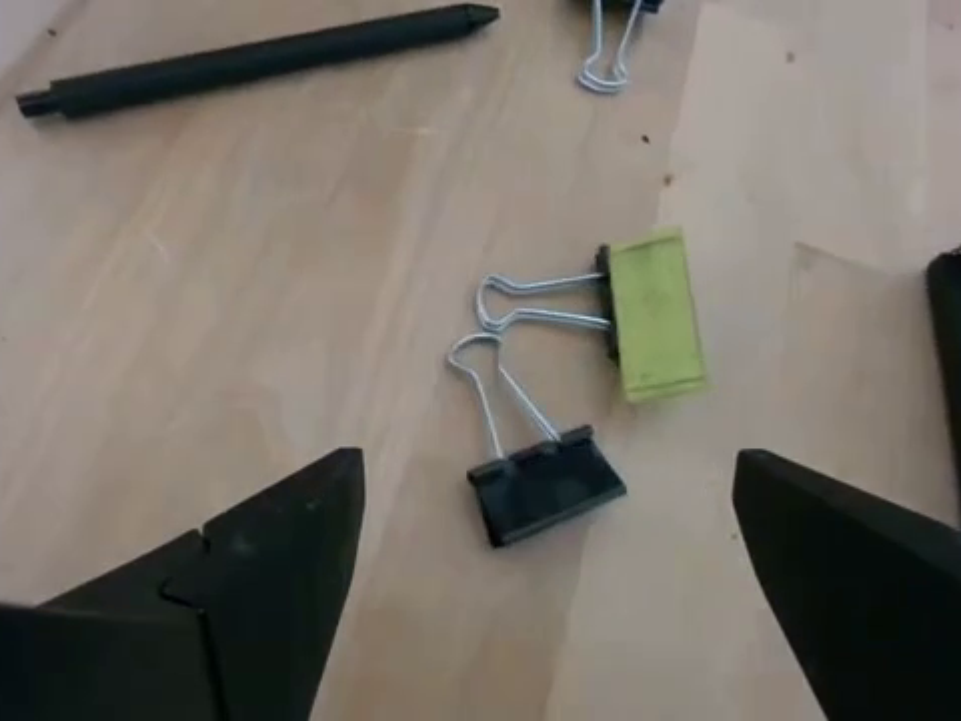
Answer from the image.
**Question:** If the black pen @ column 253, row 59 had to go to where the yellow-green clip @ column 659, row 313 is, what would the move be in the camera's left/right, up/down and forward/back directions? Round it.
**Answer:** Right by 4 in / down by 3 in / back by 1 in.

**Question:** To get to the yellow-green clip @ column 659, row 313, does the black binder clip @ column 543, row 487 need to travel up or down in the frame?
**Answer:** Up.

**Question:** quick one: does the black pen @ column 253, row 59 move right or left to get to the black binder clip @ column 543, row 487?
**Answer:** Right.

